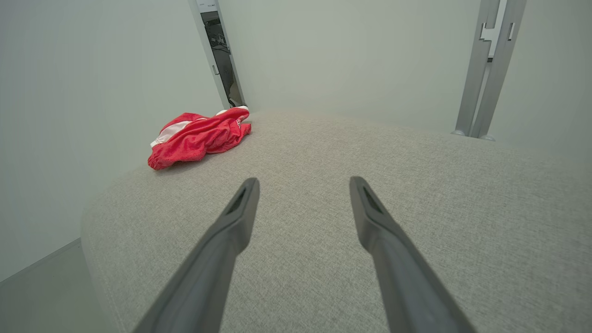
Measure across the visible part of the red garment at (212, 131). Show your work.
Physical size: about 19.4 cm
Endpoints: (151, 146), (247, 123)
Size in pixels = sqrt((247 - 151)^2 + (146 - 123)^2) = 99 px
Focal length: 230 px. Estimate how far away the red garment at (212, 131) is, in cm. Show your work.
Depth = focal length * physical size / size in pixels = 230 * 19.4 / 99 = 45.1 cm
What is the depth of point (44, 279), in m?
0.653
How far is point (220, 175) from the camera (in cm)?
36.7
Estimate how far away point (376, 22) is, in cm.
64.0
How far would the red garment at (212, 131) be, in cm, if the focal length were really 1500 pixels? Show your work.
Depth = focal length * physical size / size in pixels = 1500 * 19.4 / 99 = 293.9 cm
